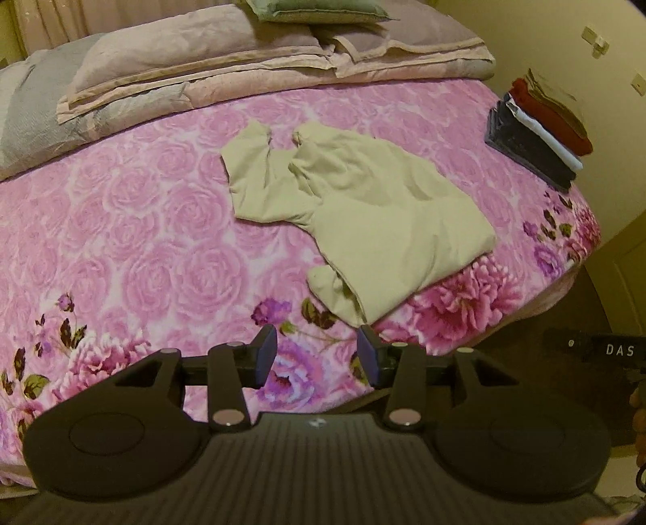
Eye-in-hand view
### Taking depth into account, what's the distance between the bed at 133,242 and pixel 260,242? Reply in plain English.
The bed at 133,242 and pixel 260,242 sit about 230mm from each other.

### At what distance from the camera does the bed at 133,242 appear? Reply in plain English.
Looking through the camera, the bed at 133,242 is about 459mm away.

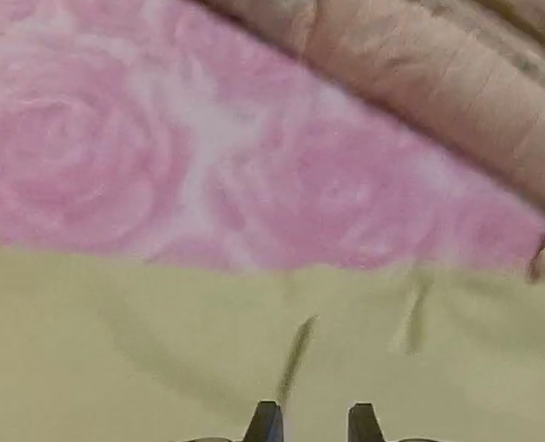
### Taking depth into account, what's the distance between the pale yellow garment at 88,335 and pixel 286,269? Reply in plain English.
The pale yellow garment at 88,335 and pixel 286,269 sit about 97mm from each other.

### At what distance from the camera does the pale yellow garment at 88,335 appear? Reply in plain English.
Looking through the camera, the pale yellow garment at 88,335 is about 204mm away.

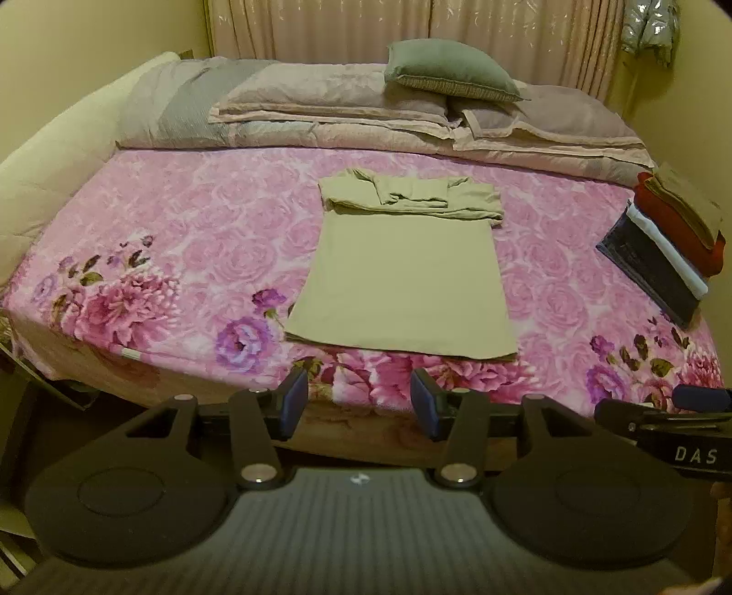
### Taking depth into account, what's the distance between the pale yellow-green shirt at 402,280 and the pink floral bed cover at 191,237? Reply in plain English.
The pale yellow-green shirt at 402,280 and the pink floral bed cover at 191,237 sit about 457mm from each other.

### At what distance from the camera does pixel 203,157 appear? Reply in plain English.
Looking through the camera, pixel 203,157 is about 917mm away.

